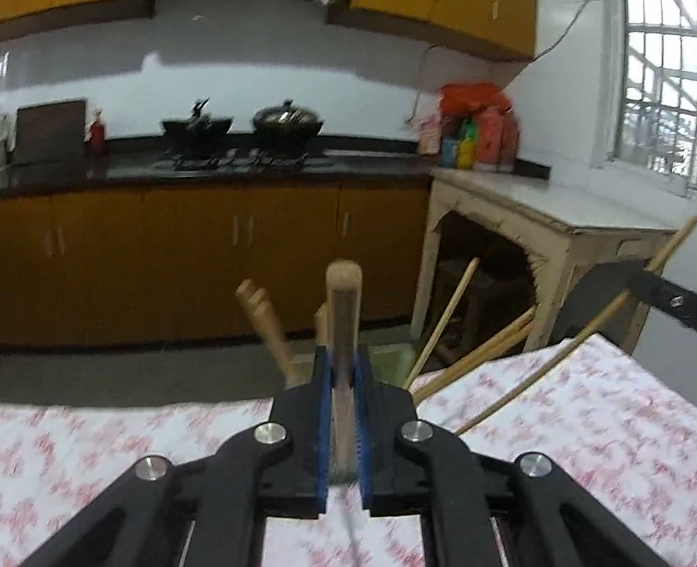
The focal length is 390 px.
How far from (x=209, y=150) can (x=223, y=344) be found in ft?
2.752

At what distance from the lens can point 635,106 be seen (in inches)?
54.94

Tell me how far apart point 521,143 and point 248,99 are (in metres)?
1.536

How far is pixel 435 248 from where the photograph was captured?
5.385 feet

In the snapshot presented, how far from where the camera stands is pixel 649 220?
3.867 ft

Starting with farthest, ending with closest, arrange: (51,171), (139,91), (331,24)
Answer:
1. (331,24)
2. (139,91)
3. (51,171)

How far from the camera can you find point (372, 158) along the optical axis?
182.3 cm

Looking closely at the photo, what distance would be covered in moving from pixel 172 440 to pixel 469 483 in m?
0.450

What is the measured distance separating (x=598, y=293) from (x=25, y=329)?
2.672 metres

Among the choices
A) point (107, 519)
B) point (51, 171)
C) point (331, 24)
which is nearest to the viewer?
point (107, 519)

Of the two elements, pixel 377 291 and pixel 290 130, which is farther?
pixel 377 291

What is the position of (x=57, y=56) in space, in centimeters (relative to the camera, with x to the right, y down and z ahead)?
(-143.2, -109.2, 123.4)

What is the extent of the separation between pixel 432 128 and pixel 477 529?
2203 mm

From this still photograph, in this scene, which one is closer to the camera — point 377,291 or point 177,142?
point 177,142

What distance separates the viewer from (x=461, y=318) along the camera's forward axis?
172.5 centimetres

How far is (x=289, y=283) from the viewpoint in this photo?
62.81 inches

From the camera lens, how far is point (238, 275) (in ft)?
4.914

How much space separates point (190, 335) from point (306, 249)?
619 mm

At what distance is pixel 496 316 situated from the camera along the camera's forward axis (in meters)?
1.574

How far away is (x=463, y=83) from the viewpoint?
80.70 inches

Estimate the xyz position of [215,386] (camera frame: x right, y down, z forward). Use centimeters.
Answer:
(-50.6, 39.7, 138.3)

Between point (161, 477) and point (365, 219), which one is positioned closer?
point (161, 477)

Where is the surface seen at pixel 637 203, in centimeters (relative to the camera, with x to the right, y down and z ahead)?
(129.4, -33.6, 133.5)
